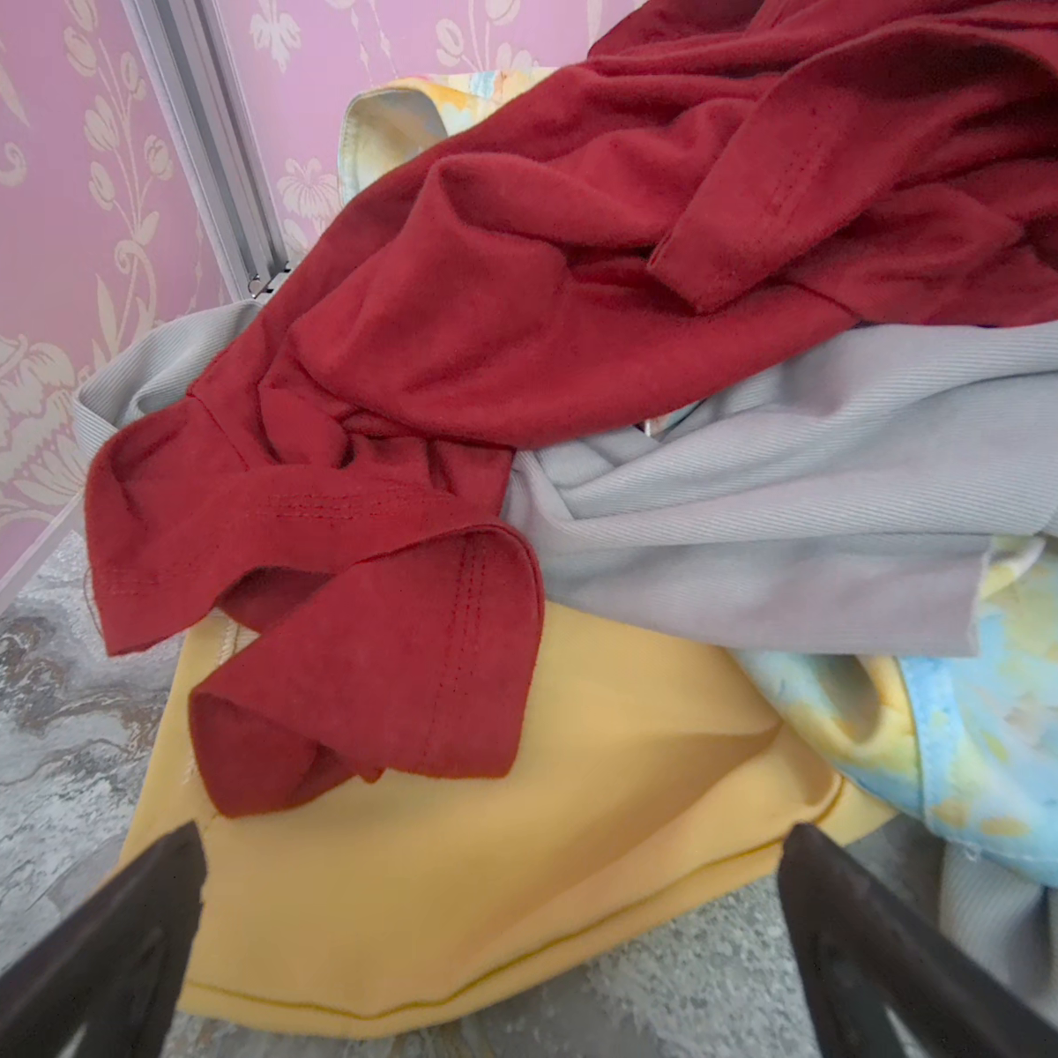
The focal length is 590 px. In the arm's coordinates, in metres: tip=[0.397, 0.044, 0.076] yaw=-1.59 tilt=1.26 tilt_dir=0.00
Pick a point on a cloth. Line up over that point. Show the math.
Cloth: pixel (393, 905)
Spot straight below the gripper: (496, 943)
Error right in the picture ≈ -0.025 m
Error up in the picture ≈ 0.010 m
Picture right, in the arm's axes = (cos(yaw), sin(yaw)) = (cos(-1.59), sin(-1.59)) = (-0.019, -1.000)
Picture up, in the arm's axes = (-sin(yaw), cos(yaw)) = (1.000, -0.019)
Move = error right × picture right + error up × picture up = -0.025 × (-0.019, -1.000) + 0.010 × (1.000, -0.019) = (0.010, 0.025) m
Goal = tip + move = (0.397, 0.044) + (0.010, 0.025) = (0.407, 0.069) m
Length of the move = √(0.010² + 0.025²) = 0.027 m
Lined up before moving (within 0.02 m)? 0.027 ≥ 0.02, so no
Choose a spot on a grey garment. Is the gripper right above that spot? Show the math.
Grey garment: pixel (799, 526)
Spot straight below the gripper: (496, 943)
Error right in the picture ≈ 0.082 m
Error up in the picture ≈ 0.078 m
Picture right, in the arm's axes = (cos(yaw), sin(yaw)) = (cos(-1.59), sin(-1.59)) = (-0.019, -1.000)
Picture up, in the arm's axes = (-sin(yaw), cos(yaw)) = (1.000, -0.019)
Move = error right × picture right + error up × picture up = 0.082 × (-0.019, -1.000) + 0.078 × (1.000, -0.019) = (0.076, -0.083) m
Goal = tip + move = (0.397, 0.044) + (0.076, -0.083) = (0.473, -0.039) m
Length of the move = √(0.076² + (-0.083)²) = 0.113 m
Lined up (within 0.02 m)? 0.113 ≥ 0.02, so no
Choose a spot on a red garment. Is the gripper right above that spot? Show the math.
Red garment: pixel (793, 170)
Spot straight below the gripper: (496, 943)
Error right in the picture ≈ 0.084 m
Error up in the picture ≈ 0.141 m
Picture right, in the arm's axes = (cos(yaw), sin(yaw)) = (cos(-1.59), sin(-1.59)) = (-0.019, -1.000)
Picture up, in the arm's axes = (-sin(yaw), cos(yaw)) = (1.000, -0.019)
Move = error right × picture right + error up × picture up = 0.084 × (-0.019, -1.000) + 0.141 × (1.000, -0.019) = (0.139, -0.087) m
Goal = tip + move = (0.397, 0.044) + (0.139, -0.087) = (0.536, -0.043) m
Length of the move = √(0.139² + (-0.087)²) = 0.164 m
Lined up (within 0.02 m)? 0.164 ≥ 0.02, so no
